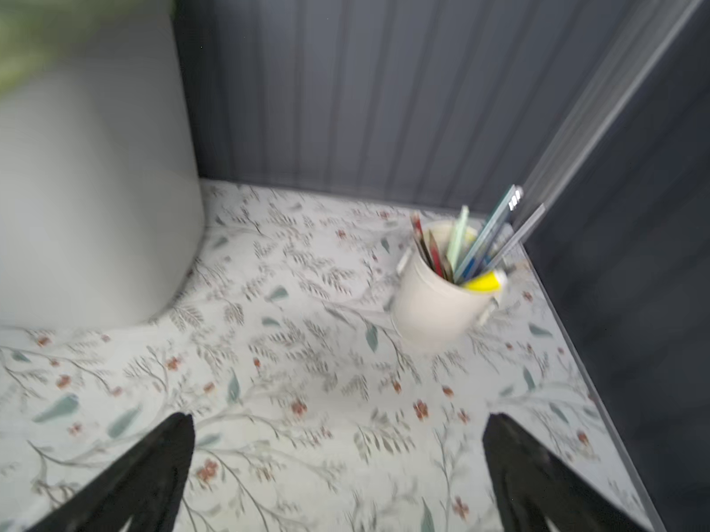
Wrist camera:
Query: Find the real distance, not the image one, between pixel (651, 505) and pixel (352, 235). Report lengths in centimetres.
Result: roughly 45.1 cm
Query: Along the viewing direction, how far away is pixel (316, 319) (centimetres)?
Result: Its depth is about 36.6 cm.
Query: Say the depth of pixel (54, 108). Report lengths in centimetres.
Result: 16.1 cm.
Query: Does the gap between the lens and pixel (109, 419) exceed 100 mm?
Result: yes
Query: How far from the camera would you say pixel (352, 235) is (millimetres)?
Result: That's 471 mm.
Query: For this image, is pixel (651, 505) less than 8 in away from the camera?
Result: no
